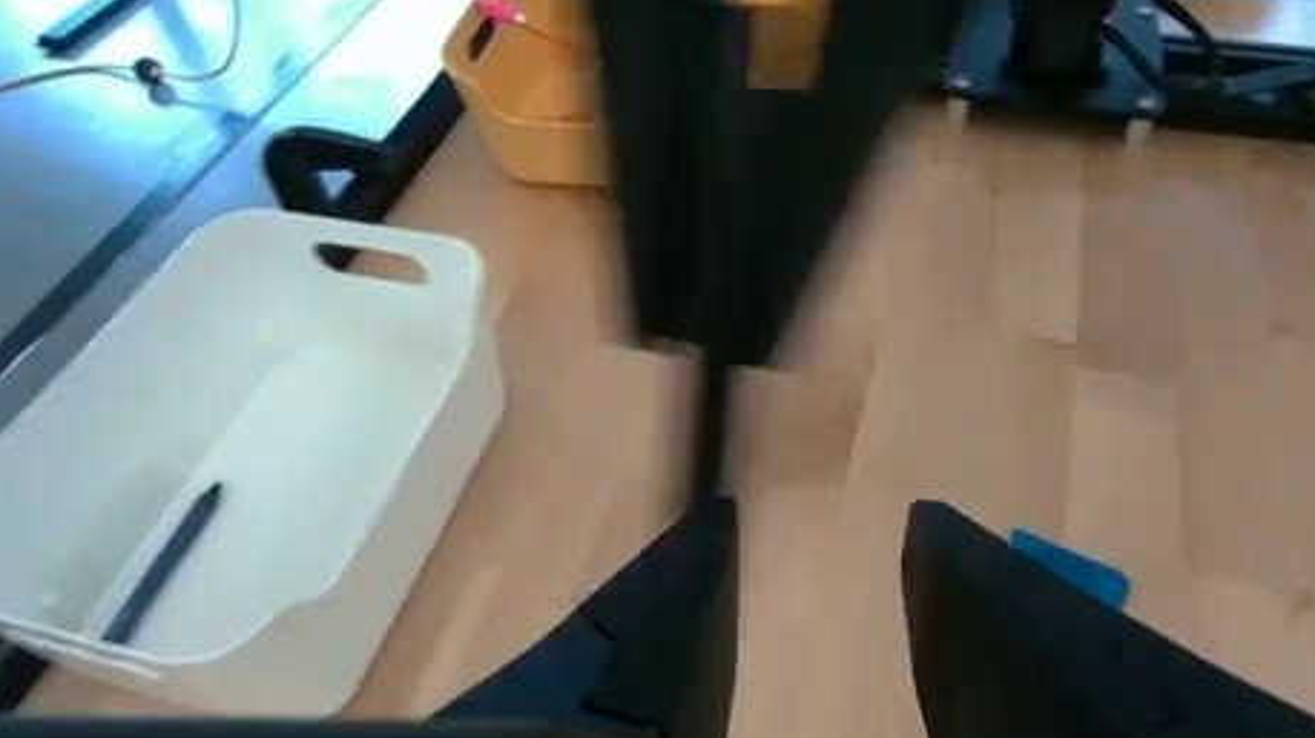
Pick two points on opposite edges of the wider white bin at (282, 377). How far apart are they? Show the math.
True size ≈ 15.3 cm
Edge pixels: (76, 360), (429, 545)
Apparent size = sqrt((429 - 76)^2 + (545 - 360)^2) = 399 px
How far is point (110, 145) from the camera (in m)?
2.029
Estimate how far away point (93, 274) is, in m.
1.752
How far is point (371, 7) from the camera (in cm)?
240.4
